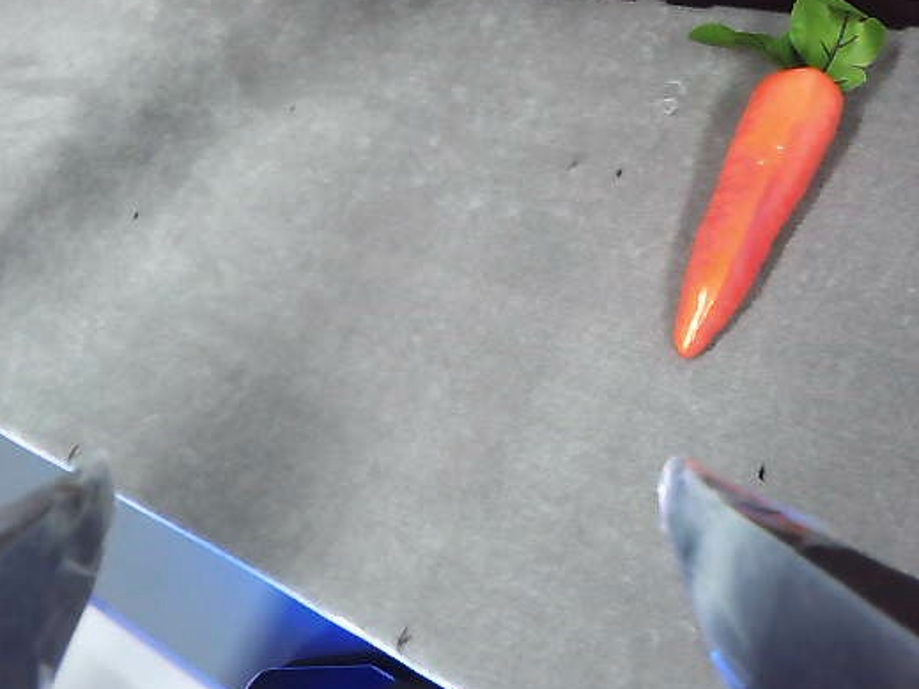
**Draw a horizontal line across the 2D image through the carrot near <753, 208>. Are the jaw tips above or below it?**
below

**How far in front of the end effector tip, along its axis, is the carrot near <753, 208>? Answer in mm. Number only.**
222

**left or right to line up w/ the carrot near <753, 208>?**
right

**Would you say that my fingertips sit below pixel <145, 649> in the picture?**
no

